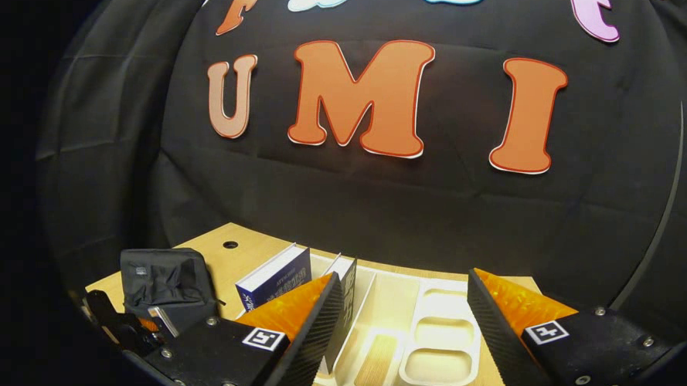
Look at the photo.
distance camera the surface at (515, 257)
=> around 53.5 centimetres
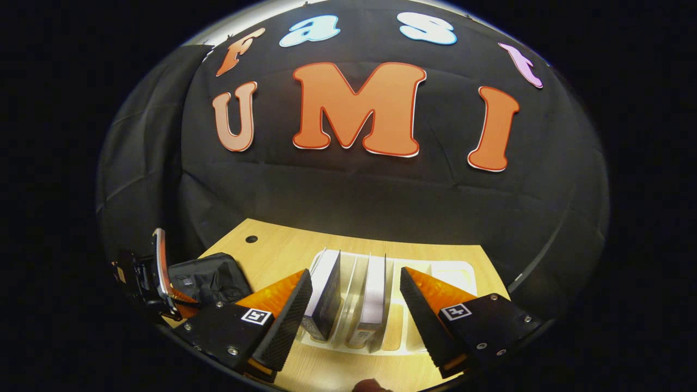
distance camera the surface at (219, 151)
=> around 59.9 centimetres
